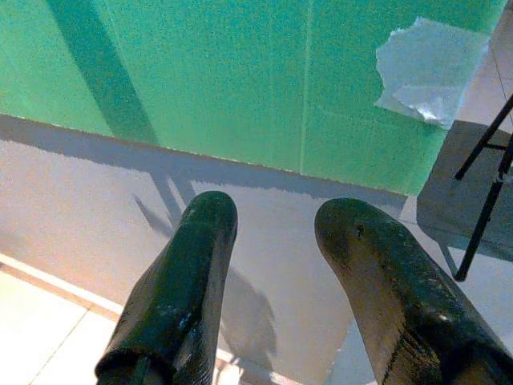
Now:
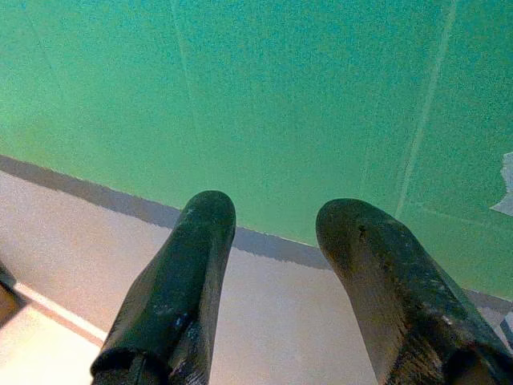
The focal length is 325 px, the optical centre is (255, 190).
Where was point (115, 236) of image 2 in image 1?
[69, 180]
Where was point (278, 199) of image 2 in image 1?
[204, 117]
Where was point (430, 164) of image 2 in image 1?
[322, 67]
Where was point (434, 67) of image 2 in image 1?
out of view
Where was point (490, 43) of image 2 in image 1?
out of view
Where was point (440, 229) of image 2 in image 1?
[339, 131]
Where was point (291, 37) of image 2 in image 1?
out of view
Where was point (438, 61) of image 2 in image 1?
out of view
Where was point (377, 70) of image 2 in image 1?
out of view
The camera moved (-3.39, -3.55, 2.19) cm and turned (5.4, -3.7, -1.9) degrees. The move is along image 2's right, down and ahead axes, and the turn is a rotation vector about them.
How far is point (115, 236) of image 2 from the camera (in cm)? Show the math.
Match in image 1: (69, 180)
Lens distortion: small
With the camera's turn undone = (69, 180) rotated by (-5.4, 3.7, 1.9) degrees = (96, 205)
Parallax in y = 205 − 236 = -31 px
Pixels from centre = 205 − 190 = 15 px
Depth = (focal length × move down − pixels from centre × move ahead) / parallax = (325 × (-3.55) − 15 × 2.19) / (-31) = (-1153.75 − 32.85) / (-31) = -1186.6 / (-31) = 38.3 cm
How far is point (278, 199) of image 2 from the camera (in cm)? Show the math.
Match in image 1: (204, 117)
Lens distortion: small
With the camera's turn undone = (204, 117) rotated by (-5.4, 3.7, 1.9) degrees = (228, 148)
Parallax in y = 148 − 199 = -51 px
Pixels from centre = 148 − 190 = -42 px
Depth = (focal length × move down − pixels from centre × move ahead) / parallax = (325 × (-3.55) − (-42) × 2.19) / (-51) = (-1153.75 − (-91.98)) / (-51) = -1061.77 / (-51) = 20.8 cm
